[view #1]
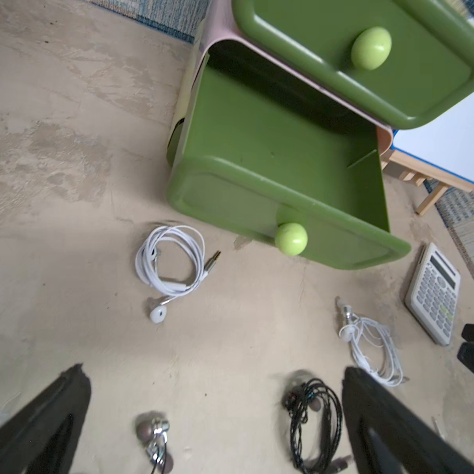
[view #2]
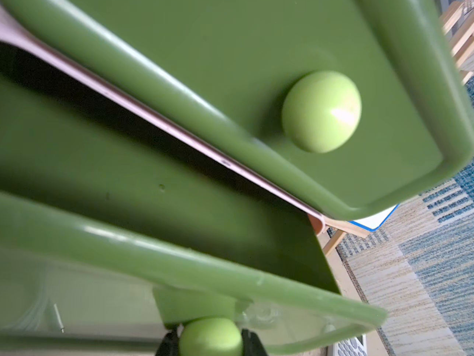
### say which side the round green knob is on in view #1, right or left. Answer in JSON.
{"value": "right"}

